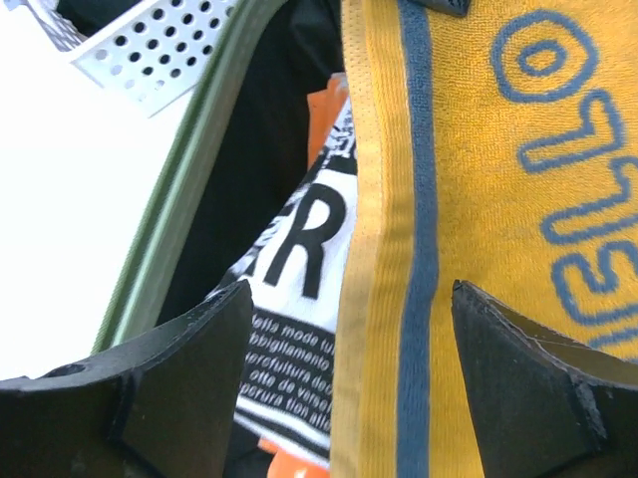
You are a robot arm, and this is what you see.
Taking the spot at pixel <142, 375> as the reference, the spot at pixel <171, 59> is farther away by 9.7 inches.
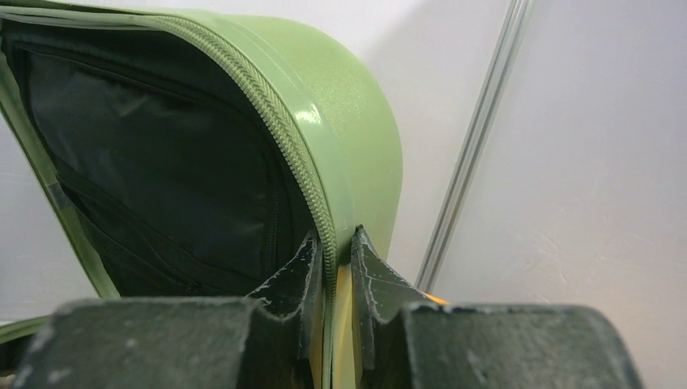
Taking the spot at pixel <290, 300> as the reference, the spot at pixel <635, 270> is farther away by 12.9 inches.
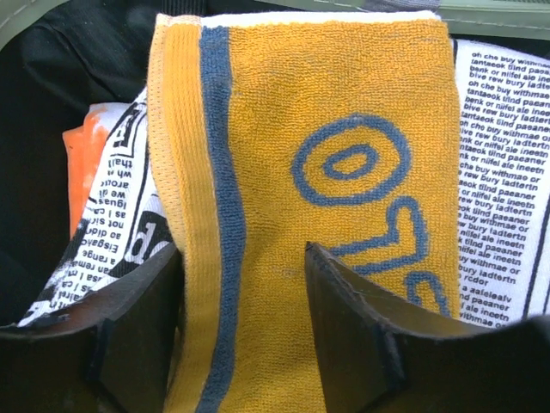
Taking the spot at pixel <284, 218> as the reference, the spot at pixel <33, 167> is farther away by 1.4 inches.
